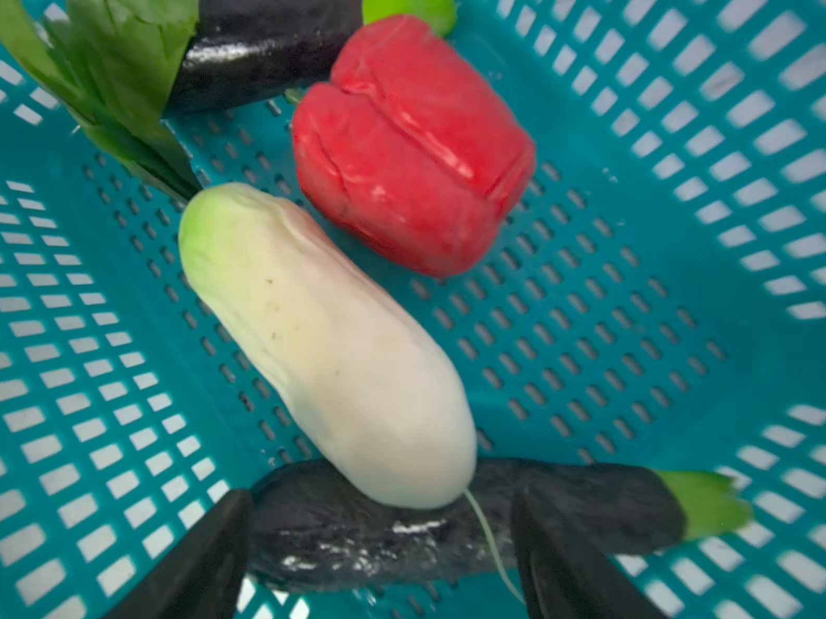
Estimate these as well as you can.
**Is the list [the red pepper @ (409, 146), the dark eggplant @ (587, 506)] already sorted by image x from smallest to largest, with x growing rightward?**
Yes

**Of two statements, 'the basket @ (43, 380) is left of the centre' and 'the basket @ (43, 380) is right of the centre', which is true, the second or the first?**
The first

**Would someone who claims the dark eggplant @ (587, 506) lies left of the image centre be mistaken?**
Yes

